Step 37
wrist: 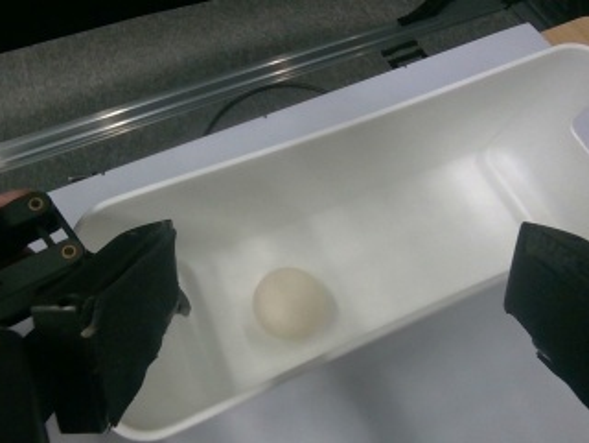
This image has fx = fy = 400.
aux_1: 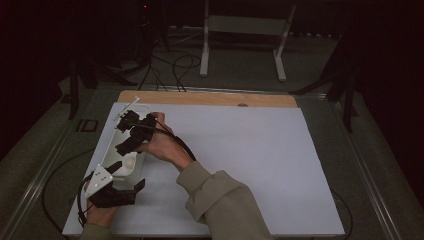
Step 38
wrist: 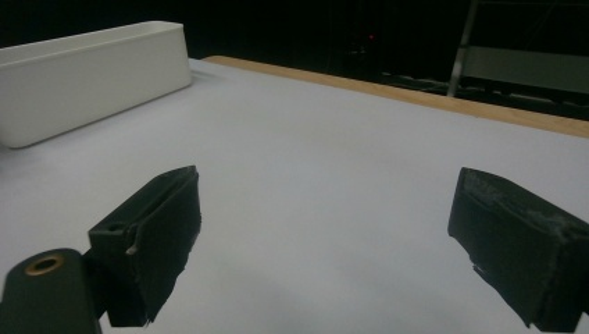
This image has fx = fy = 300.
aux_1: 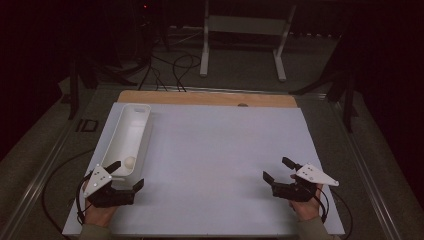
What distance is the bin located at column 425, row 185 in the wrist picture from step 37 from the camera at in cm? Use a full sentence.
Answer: From the lens, the bin located at column 425, row 185 in the wrist picture from step 37 is about 28.1 cm away.
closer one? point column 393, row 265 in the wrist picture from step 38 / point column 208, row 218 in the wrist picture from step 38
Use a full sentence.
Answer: Of point column 393, row 265 in the wrist picture from step 38 and point column 208, row 218 in the wrist picture from step 38, the lower depth value goes to point column 393, row 265 in the wrist picture from step 38.
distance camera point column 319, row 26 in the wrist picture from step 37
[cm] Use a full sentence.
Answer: The range from the camera to point column 319, row 26 in the wrist picture from step 37 is 126.1 cm.
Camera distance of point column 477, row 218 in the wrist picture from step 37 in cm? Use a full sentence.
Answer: The z-distance from the camera to point column 477, row 218 in the wrist picture from step 37 is 27.1 cm.
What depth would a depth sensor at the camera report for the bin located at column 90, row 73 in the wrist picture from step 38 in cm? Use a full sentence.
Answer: Seen from the camera, the bin located at column 90, row 73 in the wrist picture from step 38 lies at a depth of 38.0 cm.
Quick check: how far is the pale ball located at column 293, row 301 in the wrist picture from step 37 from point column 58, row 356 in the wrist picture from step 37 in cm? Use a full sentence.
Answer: A straight line from the pale ball located at column 293, row 301 in the wrist picture from step 37 to point column 58, row 356 in the wrist picture from step 37 would be 19.7 cm long.
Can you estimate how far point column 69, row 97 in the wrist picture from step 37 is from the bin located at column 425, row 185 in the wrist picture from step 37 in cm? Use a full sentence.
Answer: The actual distance between the bin located at column 425, row 185 in the wrist picture from step 37 and point column 69, row 97 in the wrist picture from step 37 is close to 125.7 cm.
